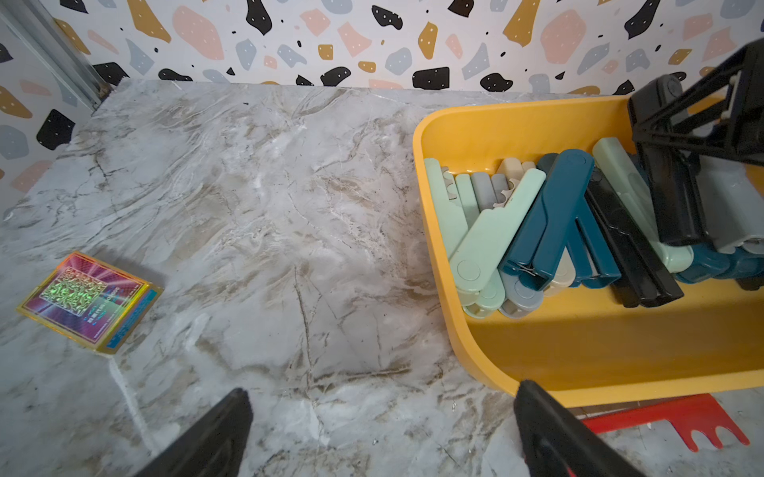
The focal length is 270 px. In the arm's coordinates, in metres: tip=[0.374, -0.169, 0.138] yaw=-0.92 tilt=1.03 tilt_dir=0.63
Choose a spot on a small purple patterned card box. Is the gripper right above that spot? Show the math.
Small purple patterned card box: pixel (88, 301)
Spot straight below the gripper: (373, 414)
Error right in the picture ~ -0.242 m
Error up in the picture ~ 0.078 m
Picture right, in the arm's axes = (cos(yaw), sin(yaw)) = (cos(-0.92), sin(-0.92)) = (0.606, -0.796)
Picture up, in the arm's axes = (-sin(yaw), cos(yaw)) = (0.796, 0.606)
Move = error right * picture right + error up * picture up = -0.242 * (0.606, -0.796) + 0.078 * (0.796, 0.606) = (-0.085, 0.240) m
Goal = tip + move = (0.374, -0.169) + (-0.085, 0.240) = (0.289, 0.071) m
Length of the move = sqrt((-0.085)**2 + 0.240**2) = 0.255 m
Lined up (within 0.02 m)? 0.255 >= 0.02, so no
